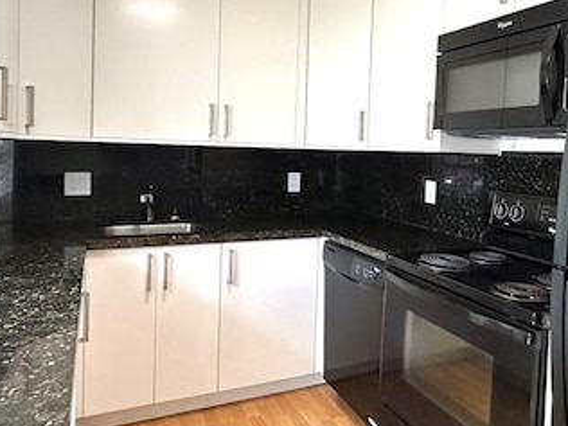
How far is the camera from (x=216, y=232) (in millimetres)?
2362

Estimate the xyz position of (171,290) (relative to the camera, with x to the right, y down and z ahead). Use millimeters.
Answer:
(-497, 336, 2251)

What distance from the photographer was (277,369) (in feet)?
8.26

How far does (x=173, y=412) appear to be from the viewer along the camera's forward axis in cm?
244

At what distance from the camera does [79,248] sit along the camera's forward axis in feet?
6.43

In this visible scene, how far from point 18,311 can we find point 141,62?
1.45m

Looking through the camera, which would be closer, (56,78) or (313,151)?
(56,78)

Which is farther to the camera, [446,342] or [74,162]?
[74,162]

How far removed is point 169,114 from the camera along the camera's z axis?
94.7 inches

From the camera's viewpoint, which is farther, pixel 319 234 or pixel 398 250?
pixel 319 234

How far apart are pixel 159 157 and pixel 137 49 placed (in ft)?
2.07

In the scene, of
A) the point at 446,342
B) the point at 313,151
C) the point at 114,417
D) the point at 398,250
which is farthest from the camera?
the point at 313,151

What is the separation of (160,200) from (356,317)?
128 centimetres

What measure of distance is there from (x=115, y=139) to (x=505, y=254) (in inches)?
71.8

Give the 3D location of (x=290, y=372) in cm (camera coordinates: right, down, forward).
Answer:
(5, 81, 254)

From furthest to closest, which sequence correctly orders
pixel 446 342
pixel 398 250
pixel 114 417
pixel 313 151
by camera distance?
pixel 313 151
pixel 114 417
pixel 398 250
pixel 446 342

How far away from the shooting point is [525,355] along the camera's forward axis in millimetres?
1255

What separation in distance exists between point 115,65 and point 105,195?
0.72 meters

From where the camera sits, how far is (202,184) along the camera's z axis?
2.82 meters

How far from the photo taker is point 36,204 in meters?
2.51

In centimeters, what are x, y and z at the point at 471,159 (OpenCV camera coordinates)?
(89, -26, 214)

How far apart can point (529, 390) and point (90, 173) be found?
225 centimetres

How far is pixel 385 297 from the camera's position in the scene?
189 cm
